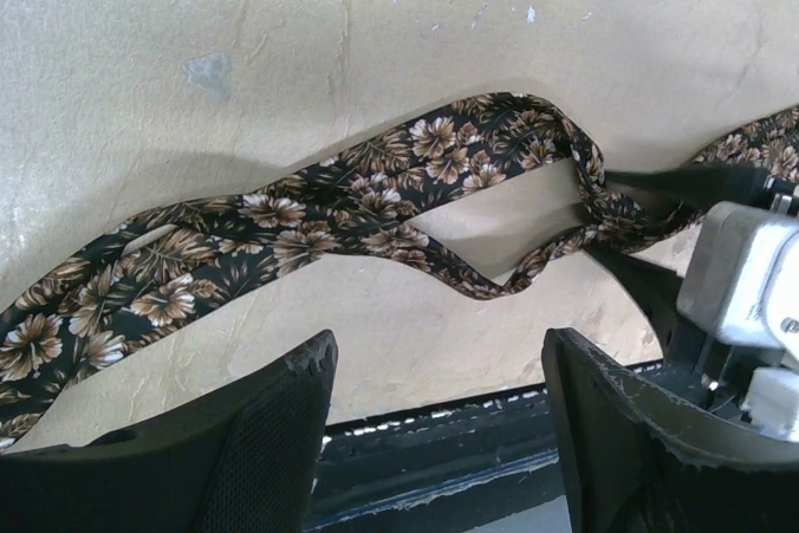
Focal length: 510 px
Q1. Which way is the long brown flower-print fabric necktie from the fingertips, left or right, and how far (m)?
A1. left 0.135 m

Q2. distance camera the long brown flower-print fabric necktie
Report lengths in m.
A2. about 0.202 m

